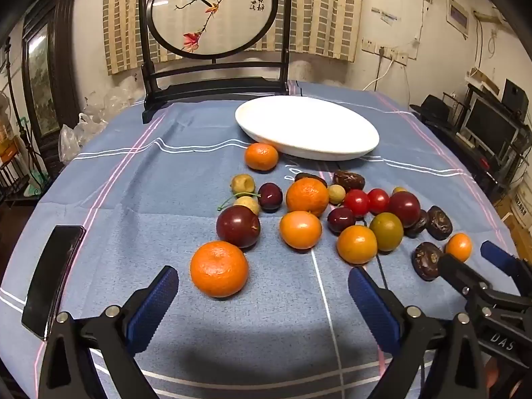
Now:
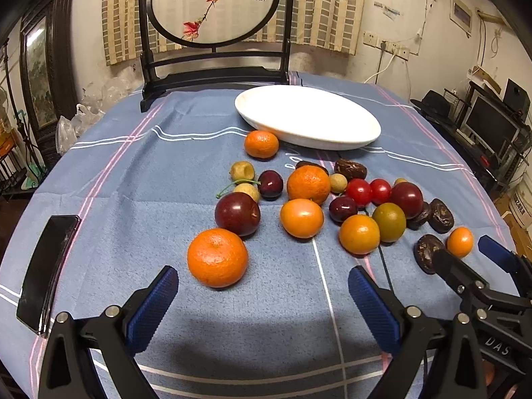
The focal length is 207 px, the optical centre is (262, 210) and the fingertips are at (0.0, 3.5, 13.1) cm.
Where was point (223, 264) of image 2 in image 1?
[224, 276]
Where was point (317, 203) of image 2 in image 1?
[315, 215]
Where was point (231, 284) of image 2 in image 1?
[232, 294]
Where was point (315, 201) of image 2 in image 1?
[313, 213]
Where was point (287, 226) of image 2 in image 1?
[286, 238]
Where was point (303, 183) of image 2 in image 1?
[302, 196]
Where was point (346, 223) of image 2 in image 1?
[344, 234]
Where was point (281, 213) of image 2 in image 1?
[281, 224]
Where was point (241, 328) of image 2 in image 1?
[242, 336]
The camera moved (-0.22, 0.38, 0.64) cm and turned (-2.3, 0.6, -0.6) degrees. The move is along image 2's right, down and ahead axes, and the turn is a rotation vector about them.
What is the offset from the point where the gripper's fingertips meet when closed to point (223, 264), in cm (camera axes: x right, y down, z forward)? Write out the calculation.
Same point in image 1: (224, 276)
Lens distortion: small
Corrected for the turn = (224, 276) rotated by (2.3, -0.6, 0.6) degrees = (222, 267)
Shift in y = 267 - 264 = 3 px, too small to triangulate
Depth by eye ≈ 13.1 cm
Right of the camera ≈ -2.6 cm
Down from the camera ≈ 3.6 cm
From the fingertips = (right, down, depth) - fingertips = (-2.6, 3.6, 13.1) - (0.0, 3.5, 13.1) = (-2.6, 0.1, 0.0) cm
Would the fingertips close on that exact spot? maybe
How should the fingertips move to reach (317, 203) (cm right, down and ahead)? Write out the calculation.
Same point in image 1: (315, 215)
Lens distortion: small
Corrected for the turn = (315, 215) rotated by (2.3, -0.6, 0.6) degrees = (313, 207)
Shift in x = 313 - 317 = -4 px, too small to triangulate
Depth by eye ≈ 19.4 cm
Right of the camera ≈ 5.3 cm
Down from the camera ≈ -0.7 cm
From the fingertips = (right, down, depth) - fingertips = (5.3, -0.7, 19.4) - (0.0, 3.5, 13.1) = (5.3, -4.2, 6.3) cm
Would the fingertips close on that exact spot? no
